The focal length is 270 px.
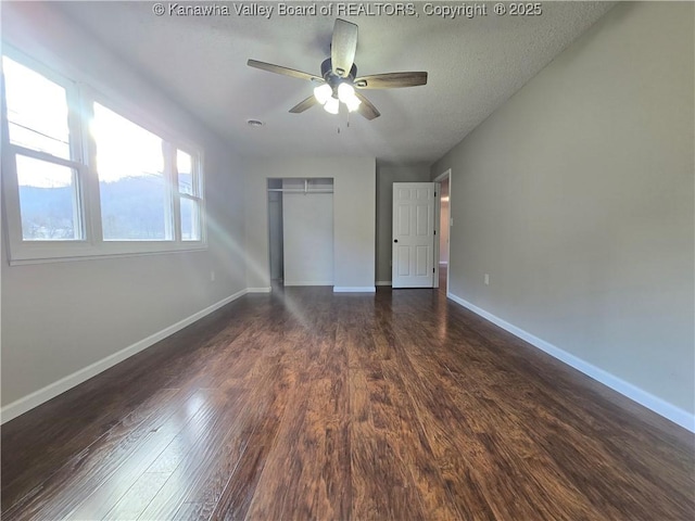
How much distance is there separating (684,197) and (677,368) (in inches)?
35.0

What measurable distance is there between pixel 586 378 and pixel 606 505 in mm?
1148

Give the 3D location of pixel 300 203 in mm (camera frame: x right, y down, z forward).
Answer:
(-961, -1160, 5512)

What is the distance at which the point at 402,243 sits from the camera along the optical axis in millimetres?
5305

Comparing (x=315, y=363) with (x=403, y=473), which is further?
(x=315, y=363)

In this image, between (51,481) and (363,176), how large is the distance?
4.64 meters

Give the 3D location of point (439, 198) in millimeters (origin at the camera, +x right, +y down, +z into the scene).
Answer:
(1789, -1217, 5281)

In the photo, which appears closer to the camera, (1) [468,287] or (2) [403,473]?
(2) [403,473]

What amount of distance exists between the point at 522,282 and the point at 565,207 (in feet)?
2.64

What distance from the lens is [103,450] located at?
1.23 m

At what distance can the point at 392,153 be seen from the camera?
466 centimetres

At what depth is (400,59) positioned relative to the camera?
2.17m

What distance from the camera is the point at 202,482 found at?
3.50 feet

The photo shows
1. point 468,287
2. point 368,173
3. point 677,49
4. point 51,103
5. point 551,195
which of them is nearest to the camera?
point 677,49

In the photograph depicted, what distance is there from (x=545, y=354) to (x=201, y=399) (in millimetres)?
2606

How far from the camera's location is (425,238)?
5309mm

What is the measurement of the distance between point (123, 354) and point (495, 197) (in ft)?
12.7

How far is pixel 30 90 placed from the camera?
1600 mm

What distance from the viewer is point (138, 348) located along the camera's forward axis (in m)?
2.29

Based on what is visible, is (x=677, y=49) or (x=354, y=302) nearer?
(x=677, y=49)

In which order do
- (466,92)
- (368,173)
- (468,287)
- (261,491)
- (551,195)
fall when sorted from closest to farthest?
1. (261,491)
2. (551,195)
3. (466,92)
4. (468,287)
5. (368,173)

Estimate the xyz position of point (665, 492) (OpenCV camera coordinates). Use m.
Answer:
(1.20, 0.88, 1.03)

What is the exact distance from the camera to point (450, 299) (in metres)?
4.35
